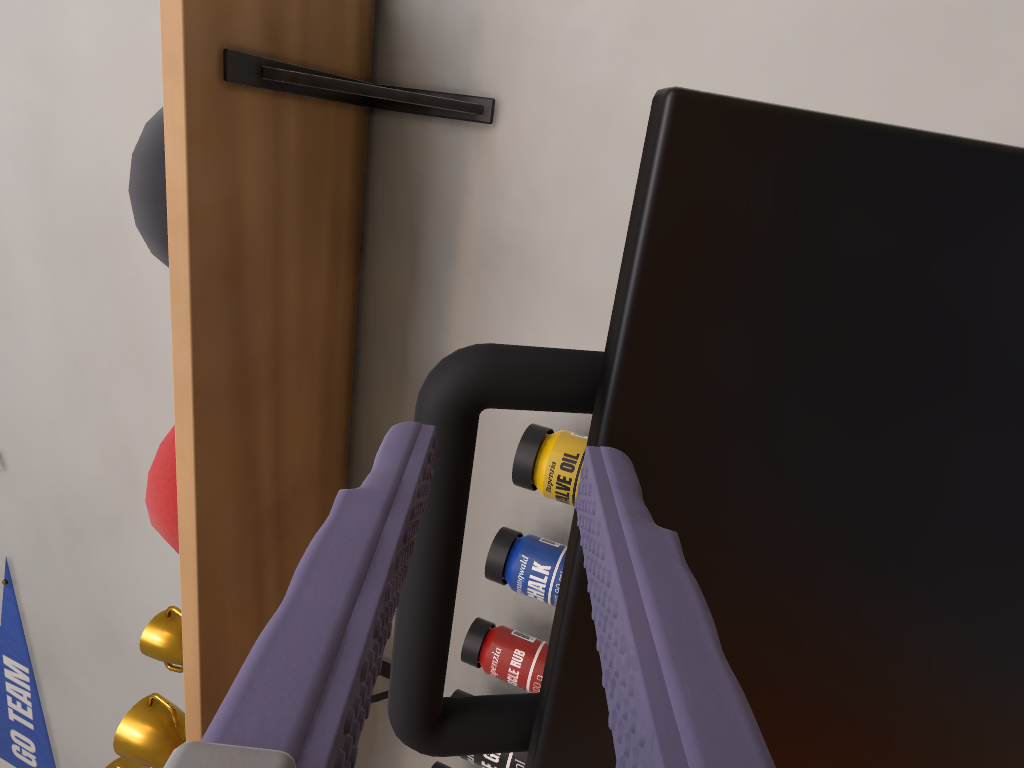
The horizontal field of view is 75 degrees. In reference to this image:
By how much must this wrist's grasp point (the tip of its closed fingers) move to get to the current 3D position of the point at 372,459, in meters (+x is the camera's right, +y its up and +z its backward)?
(-0.143, -0.058, -0.525)

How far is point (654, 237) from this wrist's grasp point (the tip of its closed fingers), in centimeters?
6.9

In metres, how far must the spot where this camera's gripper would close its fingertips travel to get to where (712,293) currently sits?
0.07

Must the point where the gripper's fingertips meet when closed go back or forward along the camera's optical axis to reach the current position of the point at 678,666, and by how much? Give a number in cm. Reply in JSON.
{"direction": "back", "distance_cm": 7.5}

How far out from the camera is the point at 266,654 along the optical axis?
0.277ft

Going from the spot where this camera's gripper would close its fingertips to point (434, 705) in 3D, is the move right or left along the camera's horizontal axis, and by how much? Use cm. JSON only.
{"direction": "left", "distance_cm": 2.6}

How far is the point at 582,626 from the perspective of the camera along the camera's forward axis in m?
0.21

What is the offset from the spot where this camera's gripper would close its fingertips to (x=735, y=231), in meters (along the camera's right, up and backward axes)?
(0.060, 0.060, -0.008)

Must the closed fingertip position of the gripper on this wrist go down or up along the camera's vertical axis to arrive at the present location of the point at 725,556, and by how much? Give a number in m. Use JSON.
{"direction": "down", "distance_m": 0.035}

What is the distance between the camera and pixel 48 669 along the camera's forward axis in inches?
41.29

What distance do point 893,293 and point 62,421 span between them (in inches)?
38.36

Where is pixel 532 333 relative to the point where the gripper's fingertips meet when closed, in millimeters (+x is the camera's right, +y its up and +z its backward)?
(19, 65, -419)

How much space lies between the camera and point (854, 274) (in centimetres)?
18.6

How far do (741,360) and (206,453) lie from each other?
17.36 inches

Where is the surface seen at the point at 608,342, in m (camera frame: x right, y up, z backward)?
(0.027, 0.012, -0.187)

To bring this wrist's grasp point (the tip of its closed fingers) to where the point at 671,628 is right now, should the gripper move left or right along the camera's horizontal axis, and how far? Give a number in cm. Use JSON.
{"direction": "right", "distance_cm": 2.5}

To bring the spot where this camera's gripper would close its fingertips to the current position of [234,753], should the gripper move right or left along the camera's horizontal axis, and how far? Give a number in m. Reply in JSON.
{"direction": "left", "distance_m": 0.027}

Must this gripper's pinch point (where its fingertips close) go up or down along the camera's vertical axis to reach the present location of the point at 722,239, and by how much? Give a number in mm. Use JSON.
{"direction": "up", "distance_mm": 58}

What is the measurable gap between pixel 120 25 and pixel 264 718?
800 mm

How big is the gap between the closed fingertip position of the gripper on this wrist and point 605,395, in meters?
0.04
